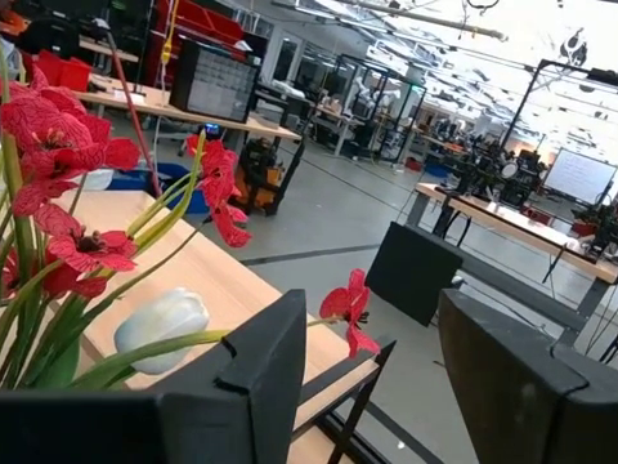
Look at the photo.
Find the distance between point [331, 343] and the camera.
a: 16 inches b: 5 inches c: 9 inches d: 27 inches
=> a: 16 inches
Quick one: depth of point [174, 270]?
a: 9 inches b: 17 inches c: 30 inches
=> b: 17 inches
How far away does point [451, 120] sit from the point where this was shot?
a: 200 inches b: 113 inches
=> a: 200 inches
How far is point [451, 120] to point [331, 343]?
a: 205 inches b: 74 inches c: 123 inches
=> a: 205 inches
